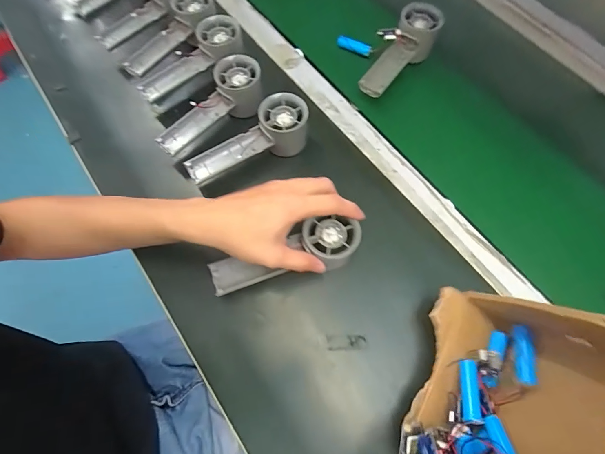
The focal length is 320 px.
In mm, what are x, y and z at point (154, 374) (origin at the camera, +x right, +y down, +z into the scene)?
(-208, 207, 456)

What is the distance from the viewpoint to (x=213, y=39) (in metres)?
0.44

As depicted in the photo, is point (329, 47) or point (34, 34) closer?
point (34, 34)

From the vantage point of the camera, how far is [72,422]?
0.43 meters

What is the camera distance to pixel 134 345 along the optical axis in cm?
47.7

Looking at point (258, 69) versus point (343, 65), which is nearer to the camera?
point (258, 69)

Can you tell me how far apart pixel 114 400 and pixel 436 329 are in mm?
439

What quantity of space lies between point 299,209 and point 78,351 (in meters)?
0.40

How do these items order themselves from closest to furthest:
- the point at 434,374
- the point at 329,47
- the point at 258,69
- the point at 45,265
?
the point at 434,374 < the point at 258,69 < the point at 45,265 < the point at 329,47

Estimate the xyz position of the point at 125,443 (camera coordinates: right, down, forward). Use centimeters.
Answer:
(-23.7, 29.1, 43.6)

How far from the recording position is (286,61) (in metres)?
0.48

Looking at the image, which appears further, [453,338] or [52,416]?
[52,416]

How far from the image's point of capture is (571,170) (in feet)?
3.69

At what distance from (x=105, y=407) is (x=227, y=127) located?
1.386 feet

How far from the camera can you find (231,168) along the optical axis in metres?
0.40

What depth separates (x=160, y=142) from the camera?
397 millimetres

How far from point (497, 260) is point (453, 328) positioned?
0.12 metres

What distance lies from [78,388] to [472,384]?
0.49 m

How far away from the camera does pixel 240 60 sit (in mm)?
409

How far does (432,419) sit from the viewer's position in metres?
0.29

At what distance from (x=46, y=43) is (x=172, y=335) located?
1.595 feet

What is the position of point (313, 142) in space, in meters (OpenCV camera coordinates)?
(0.016, -0.119, 0.455)

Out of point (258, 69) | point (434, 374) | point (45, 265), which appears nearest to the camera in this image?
point (434, 374)
